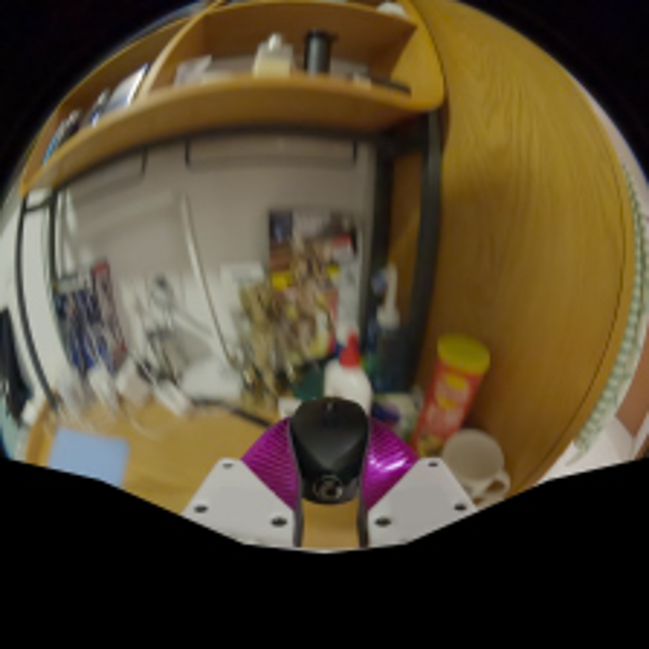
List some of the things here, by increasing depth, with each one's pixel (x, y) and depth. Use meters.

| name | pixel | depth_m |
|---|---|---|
| red canister with yellow lid | [462, 363] | 0.250 |
| white mug | [473, 459] | 0.266 |
| white bottle with red cap | [346, 378] | 0.339 |

